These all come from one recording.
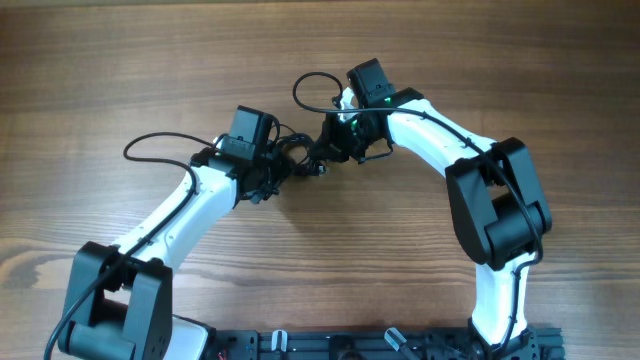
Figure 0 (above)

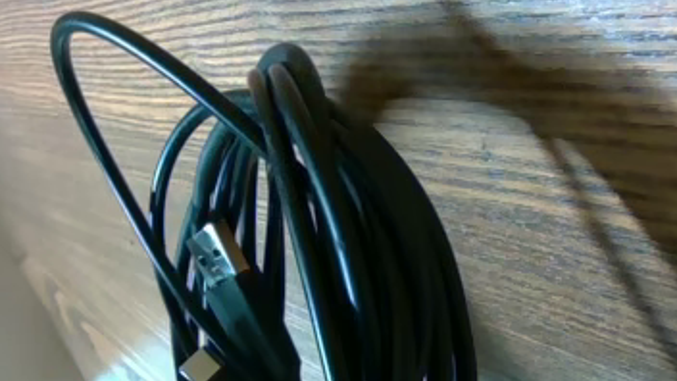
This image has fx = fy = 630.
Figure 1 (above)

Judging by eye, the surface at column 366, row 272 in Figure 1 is 3.3 in from the camera.
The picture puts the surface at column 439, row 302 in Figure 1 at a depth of 3.5 in.
